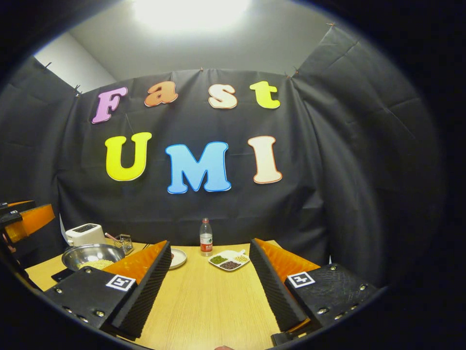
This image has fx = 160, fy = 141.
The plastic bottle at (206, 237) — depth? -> 0.664 metres, roughly.
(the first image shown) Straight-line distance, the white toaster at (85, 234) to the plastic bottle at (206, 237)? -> The distance is about 0.598 metres.
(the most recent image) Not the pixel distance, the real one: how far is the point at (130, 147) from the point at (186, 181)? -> It's about 0.417 metres.
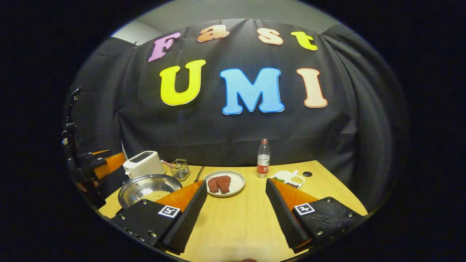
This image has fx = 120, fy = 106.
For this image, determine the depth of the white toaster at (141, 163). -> Roughly 0.416 metres.
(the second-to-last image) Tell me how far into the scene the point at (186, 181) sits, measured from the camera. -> It's about 0.804 metres away.
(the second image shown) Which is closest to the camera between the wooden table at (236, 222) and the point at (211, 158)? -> The wooden table at (236, 222) is closer to the camera.
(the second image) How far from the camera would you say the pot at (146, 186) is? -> The camera is 0.344 metres from the pot at (146, 186).
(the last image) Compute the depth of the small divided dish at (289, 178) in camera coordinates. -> It's about 0.483 metres away.
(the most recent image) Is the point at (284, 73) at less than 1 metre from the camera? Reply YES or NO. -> YES.
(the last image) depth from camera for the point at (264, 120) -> Roughly 0.614 metres from the viewpoint.
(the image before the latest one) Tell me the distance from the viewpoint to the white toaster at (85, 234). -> I'd say 0.420 metres.
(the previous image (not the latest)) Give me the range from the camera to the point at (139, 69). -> Maybe 1.472 metres.
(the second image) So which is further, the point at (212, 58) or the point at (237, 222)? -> Probably the point at (212, 58).
